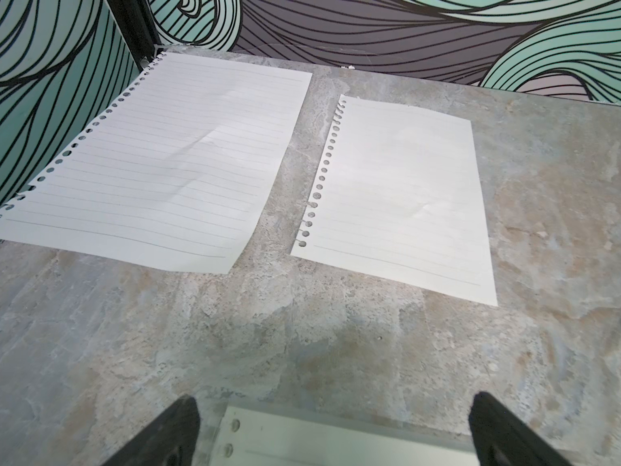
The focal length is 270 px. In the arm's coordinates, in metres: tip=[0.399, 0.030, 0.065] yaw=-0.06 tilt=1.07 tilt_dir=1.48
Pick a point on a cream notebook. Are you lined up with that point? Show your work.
Cream notebook: at (329, 454)
Spot straight below the gripper: (328, 416)
Offset right in the image ≈ 0.001 m
Offset up in the image ≈ -0.015 m
Image right, in the arm's axes = (cos(yaw), sin(yaw)) = (cos(-0.06), sin(-0.06)) = (0.998, -0.060)
Image up, in the arm's axes = (-sin(yaw), cos(yaw)) = (0.060, 0.998)
Move = offset right × image right + offset up × image up = 0.001 × (0.998, -0.060) + (-0.015) × (0.060, 0.998) = (0.000, -0.015) m
Goal = tip + move = (0.399, 0.030) + (0.000, -0.015) = (0.399, 0.015) m
Distance to move = √(0.000² + (-0.015)²) = 0.015 m
Lined up (within 0.02 m)? 0.015 < 0.02, so yes
